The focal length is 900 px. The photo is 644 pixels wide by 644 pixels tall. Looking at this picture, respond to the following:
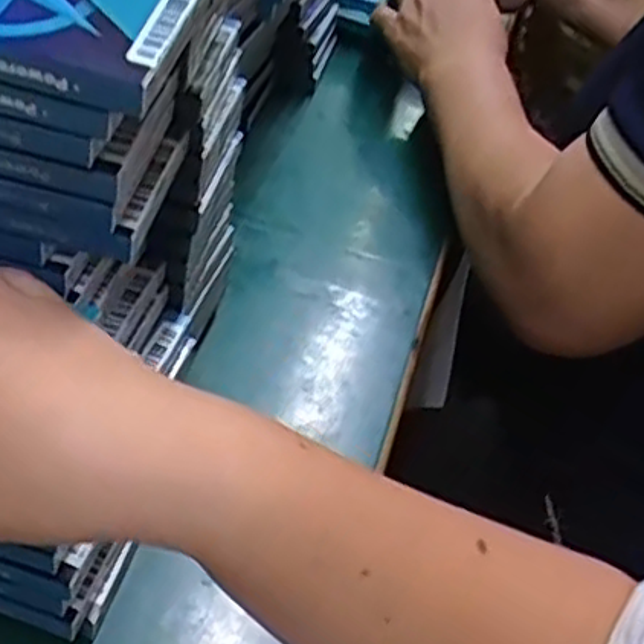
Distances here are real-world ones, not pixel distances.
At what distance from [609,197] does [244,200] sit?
0.771 feet

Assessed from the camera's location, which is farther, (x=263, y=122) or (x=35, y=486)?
(x=263, y=122)

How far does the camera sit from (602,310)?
49.4 cm

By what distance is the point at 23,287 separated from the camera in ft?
0.981

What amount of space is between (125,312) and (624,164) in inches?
9.91

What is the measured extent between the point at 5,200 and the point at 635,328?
13.20 inches

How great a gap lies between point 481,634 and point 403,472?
0.556 meters

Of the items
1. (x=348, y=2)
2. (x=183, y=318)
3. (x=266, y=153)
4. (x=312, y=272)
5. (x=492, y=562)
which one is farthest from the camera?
(x=348, y=2)

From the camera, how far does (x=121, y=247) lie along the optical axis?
325 millimetres

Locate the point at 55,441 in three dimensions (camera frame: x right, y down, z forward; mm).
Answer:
(-73, 33, 240)

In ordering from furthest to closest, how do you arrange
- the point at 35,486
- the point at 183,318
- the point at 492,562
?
the point at 183,318
the point at 492,562
the point at 35,486

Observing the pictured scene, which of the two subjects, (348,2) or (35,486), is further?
(348,2)

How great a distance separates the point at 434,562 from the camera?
27.7 cm

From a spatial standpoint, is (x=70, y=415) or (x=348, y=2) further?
(x=348, y=2)

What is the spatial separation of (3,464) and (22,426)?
0.49 inches

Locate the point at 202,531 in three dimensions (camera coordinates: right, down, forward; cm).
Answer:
(-3.4, 6.0, 25.1)

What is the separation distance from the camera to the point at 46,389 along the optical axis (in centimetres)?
24.4

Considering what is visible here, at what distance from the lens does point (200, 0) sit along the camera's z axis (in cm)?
32.1

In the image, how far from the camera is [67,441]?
0.791ft

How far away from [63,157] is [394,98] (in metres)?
0.500

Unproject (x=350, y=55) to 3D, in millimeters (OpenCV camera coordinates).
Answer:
(21, -217, 769)

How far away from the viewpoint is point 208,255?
1.460 ft

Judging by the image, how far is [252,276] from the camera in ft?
1.765
